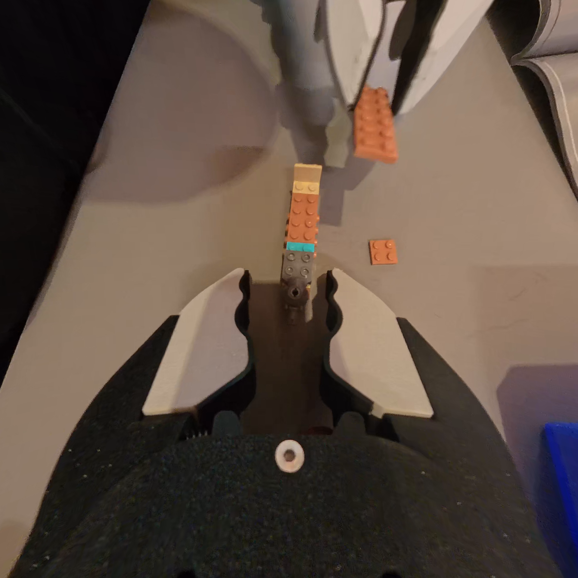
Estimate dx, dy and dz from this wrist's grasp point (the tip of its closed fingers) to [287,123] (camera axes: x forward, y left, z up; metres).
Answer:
(0.041, 0.001, 0.117)

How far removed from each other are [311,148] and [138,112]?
138 millimetres

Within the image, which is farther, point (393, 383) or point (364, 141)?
point (364, 141)

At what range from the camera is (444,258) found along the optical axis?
15.7 cm

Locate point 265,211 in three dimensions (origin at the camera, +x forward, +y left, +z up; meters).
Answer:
(0.167, 0.016, 0.053)

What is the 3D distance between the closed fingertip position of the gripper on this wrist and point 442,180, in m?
0.131

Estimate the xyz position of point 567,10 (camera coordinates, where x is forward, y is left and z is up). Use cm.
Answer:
(16.7, -19.2, 19.1)

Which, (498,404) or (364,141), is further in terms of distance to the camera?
(498,404)

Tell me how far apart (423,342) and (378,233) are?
9.8 cm

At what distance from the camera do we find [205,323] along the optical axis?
8.8cm

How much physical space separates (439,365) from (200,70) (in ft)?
0.873

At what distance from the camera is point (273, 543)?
0.129 feet

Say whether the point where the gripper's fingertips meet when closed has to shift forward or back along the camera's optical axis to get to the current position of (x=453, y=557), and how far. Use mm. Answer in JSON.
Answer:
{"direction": "back", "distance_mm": 106}

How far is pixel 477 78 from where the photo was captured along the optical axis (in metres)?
0.194

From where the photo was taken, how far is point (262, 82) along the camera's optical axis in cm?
19.6

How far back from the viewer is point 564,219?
0.534 ft

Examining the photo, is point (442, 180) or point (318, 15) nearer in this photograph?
point (318, 15)

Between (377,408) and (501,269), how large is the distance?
15.1 centimetres

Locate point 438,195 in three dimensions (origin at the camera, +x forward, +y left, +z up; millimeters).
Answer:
(169, -104, 65)

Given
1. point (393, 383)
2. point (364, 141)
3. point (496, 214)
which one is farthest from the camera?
point (496, 214)

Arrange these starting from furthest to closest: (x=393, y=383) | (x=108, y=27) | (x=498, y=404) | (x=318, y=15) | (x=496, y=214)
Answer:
(x=108, y=27), (x=496, y=214), (x=498, y=404), (x=318, y=15), (x=393, y=383)

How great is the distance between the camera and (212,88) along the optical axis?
19.4 cm

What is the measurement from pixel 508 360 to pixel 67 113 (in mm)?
319

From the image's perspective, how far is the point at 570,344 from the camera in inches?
5.62

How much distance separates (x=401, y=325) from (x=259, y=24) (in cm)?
28.0

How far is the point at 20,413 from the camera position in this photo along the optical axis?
0.137 m

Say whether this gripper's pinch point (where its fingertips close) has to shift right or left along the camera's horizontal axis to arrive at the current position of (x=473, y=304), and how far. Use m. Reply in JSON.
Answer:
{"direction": "right", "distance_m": 0.114}
